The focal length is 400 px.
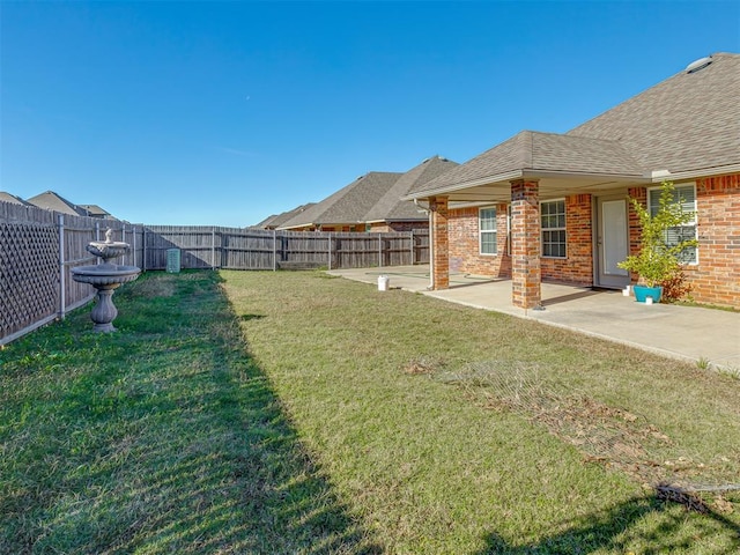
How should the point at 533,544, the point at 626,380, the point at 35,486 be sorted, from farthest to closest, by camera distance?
the point at 626,380
the point at 35,486
the point at 533,544

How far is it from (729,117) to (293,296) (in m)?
10.7

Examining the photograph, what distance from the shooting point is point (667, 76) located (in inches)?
490

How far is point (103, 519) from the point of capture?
2.05 m

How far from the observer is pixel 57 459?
8.55ft

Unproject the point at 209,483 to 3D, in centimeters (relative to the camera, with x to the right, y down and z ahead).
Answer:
(-95, 123, 238)

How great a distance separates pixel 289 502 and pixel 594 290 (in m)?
10.1

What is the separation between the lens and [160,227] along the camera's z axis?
18.8 metres

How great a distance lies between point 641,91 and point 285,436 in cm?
1533

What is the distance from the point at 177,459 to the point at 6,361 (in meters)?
3.49

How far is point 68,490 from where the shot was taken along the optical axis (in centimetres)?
229

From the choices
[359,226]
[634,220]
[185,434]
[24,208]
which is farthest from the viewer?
[359,226]

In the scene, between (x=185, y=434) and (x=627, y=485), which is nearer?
(x=627, y=485)

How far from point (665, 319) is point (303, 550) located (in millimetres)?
7292

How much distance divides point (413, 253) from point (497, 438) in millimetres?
19871

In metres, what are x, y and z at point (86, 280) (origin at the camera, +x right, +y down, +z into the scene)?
(-4.26, 0.04, 5.99)

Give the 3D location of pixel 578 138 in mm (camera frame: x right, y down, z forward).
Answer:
(5289, -3531, 10117)

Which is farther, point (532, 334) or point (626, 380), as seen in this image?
point (532, 334)

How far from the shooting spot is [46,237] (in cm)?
670

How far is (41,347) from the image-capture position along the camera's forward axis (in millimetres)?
5152

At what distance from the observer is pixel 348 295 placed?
10.6 metres

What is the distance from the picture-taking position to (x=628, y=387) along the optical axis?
12.8 feet

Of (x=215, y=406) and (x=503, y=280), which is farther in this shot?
(x=503, y=280)
